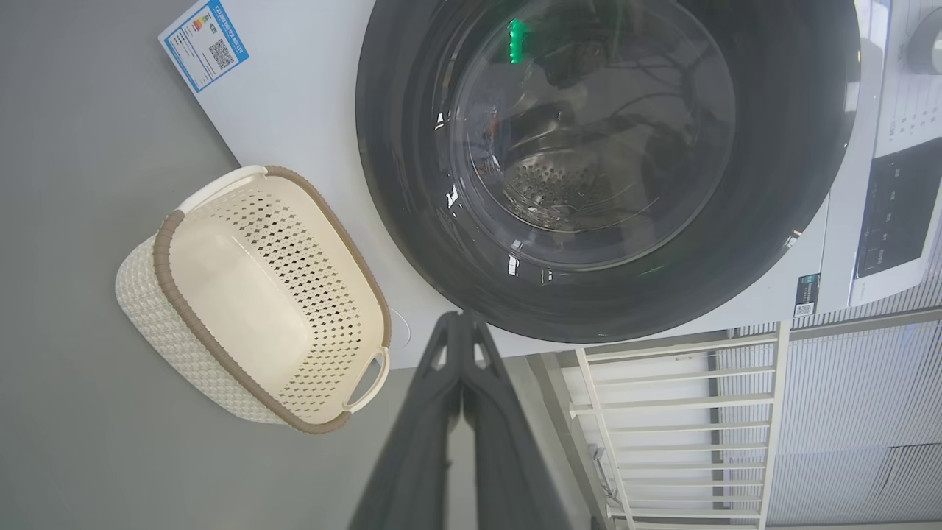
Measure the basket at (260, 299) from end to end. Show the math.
Physical size ≈ 27.7 cm
Edges: (181, 205), (354, 411)
Size in the image = √((354 − 181)² + (411 − 205)²) = 269 px
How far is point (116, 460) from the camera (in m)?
0.307
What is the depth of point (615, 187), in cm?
40.2
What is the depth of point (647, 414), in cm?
164.2
